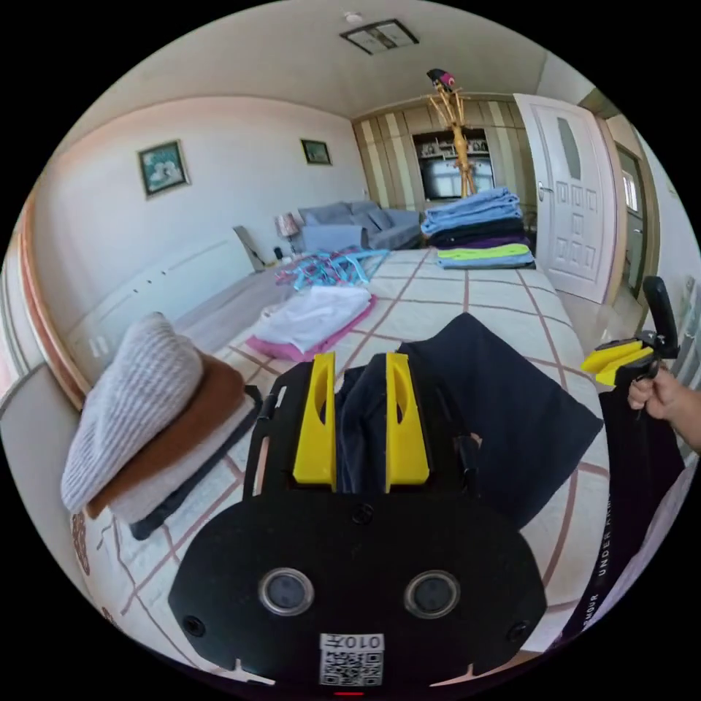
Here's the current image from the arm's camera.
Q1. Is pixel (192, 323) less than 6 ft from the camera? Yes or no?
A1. yes

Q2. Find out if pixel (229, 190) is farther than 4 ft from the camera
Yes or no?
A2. yes

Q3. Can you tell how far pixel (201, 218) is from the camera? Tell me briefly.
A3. Pixel (201, 218) appears at a camera distance of 5.4 ft.

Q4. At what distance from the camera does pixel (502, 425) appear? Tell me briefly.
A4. The distance between the lens and pixel (502, 425) is 0.8 ft.

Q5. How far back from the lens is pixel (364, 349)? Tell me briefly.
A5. Pixel (364, 349) appears at a camera distance of 1.7 ft.

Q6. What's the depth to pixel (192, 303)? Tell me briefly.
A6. From the lens, pixel (192, 303) is about 5.8 ft away.

